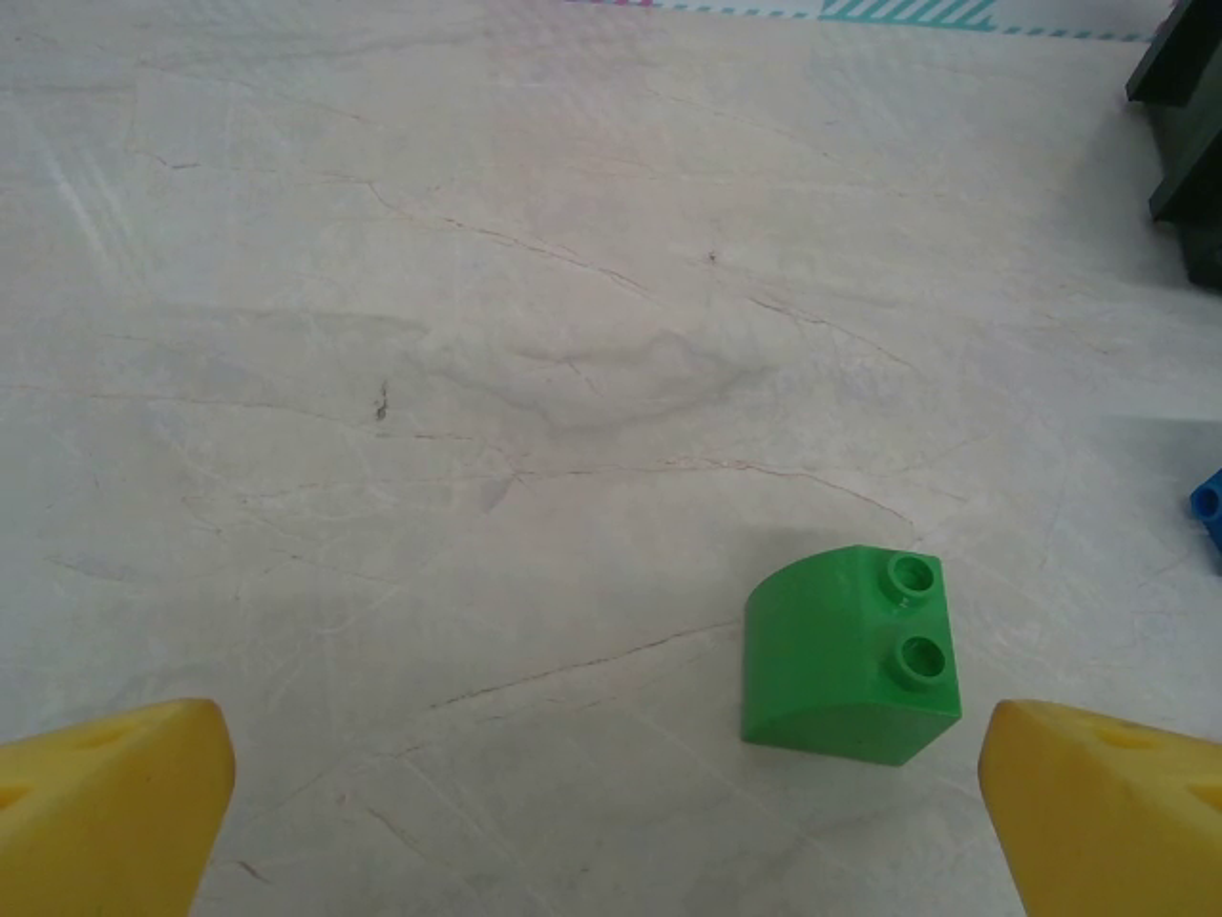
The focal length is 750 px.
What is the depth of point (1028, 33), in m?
0.370
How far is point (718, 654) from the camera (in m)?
0.158
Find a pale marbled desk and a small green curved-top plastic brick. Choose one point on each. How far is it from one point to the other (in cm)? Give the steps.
Pale marbled desk: at (480, 383), depth ≈ 20.2 cm
Small green curved-top plastic brick: at (850, 656), depth ≈ 13.1 cm
Difference in the image plane ≈ 9.4 cm
Depth difference = 20.2 − 13.1 = 7.1 cm
Distance = √(difference in the image plane² + depth difference²) = √(9.4² + 7.1²) = 11.8 cm
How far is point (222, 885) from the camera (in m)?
0.128
